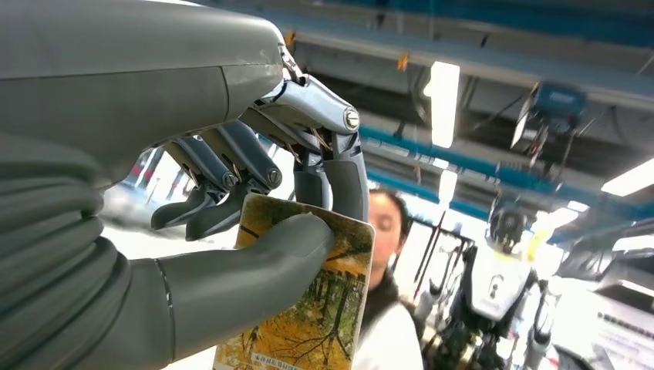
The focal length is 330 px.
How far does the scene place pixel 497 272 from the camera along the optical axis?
1.63m

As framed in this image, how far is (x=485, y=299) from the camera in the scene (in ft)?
5.32

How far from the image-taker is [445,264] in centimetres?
178.1

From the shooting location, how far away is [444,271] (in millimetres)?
1771
